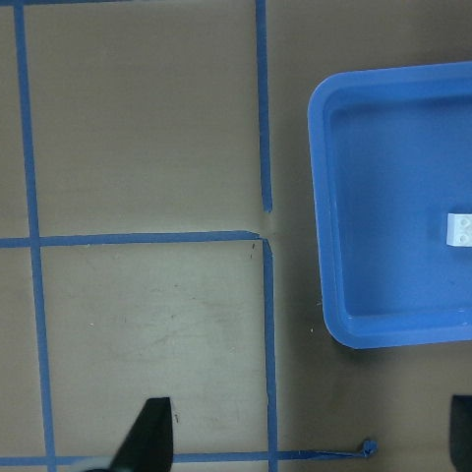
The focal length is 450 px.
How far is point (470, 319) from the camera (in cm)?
45.9
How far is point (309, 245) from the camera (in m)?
0.473
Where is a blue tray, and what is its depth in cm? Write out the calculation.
Position in the image: (416, 145)
Edge pixels: (447, 64), (469, 339)
Size in pixels = √((469 − 447)² + (339 − 64)²) = 276 px
Actual size ≈ 26.4 cm
Distance = focal length × actual size ÷ size in pixels = 450 × 26.4 ÷ 276 = 43.0 cm
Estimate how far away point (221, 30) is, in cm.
45.5
